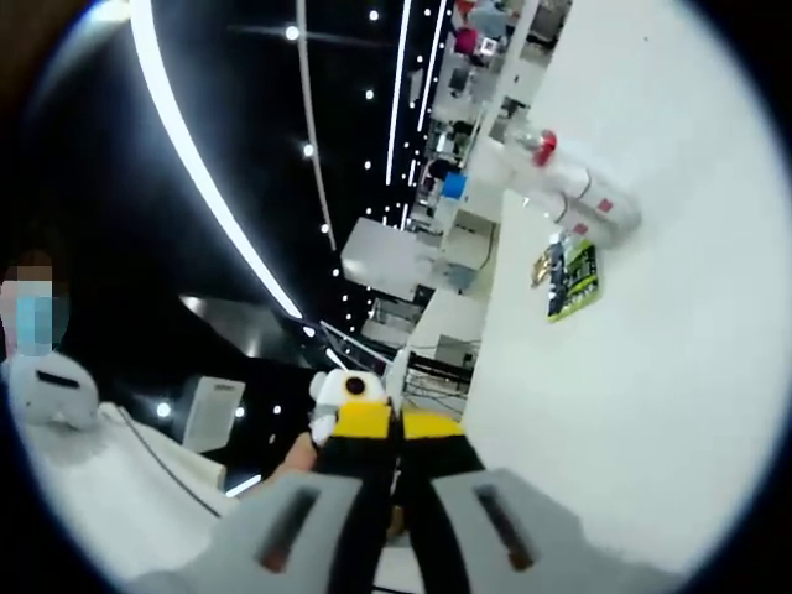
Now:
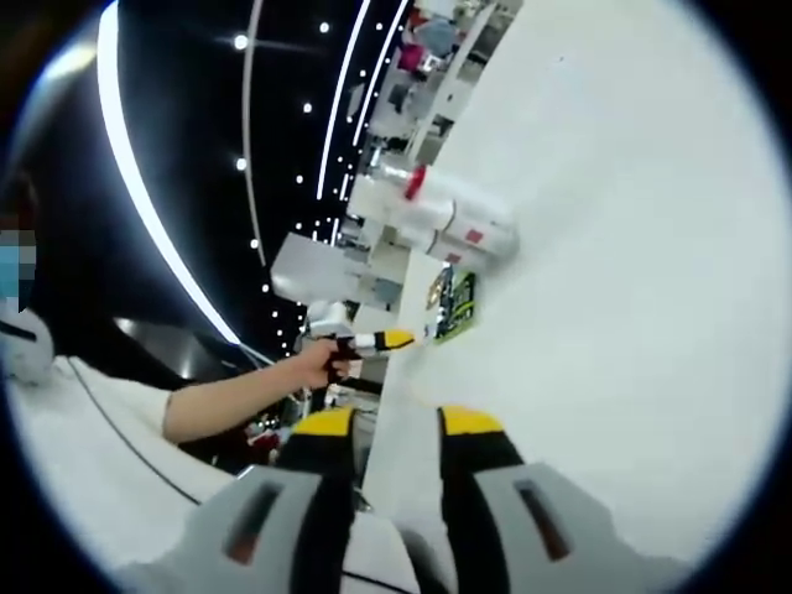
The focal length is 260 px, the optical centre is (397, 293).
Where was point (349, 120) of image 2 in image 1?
[412, 106]
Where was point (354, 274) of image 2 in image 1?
[427, 258]
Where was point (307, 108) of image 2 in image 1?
[369, 94]
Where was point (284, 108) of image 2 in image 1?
[346, 95]
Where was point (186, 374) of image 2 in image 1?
[252, 353]
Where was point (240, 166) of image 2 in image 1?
[307, 152]
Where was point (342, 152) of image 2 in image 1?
[407, 138]
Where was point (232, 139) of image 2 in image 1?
[296, 127]
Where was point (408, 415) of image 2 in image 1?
[513, 397]
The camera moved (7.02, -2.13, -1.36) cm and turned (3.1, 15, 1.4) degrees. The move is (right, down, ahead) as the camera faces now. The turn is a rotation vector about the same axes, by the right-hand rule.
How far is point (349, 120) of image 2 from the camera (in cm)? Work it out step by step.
Match in image 1: (412, 106)
Lens distortion: too large to triangulate
Depth ≈ 506.9 cm
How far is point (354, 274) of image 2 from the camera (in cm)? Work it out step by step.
Match in image 1: (427, 258)
Lens distortion: small
Without the rotation = (427, 258) rotated by (-3.1, -15, -1.4) degrees = (358, 272)
Shift in x = 358 − 354 = 4 px, too small to triangulate
Depth ≈ 450.9 cm
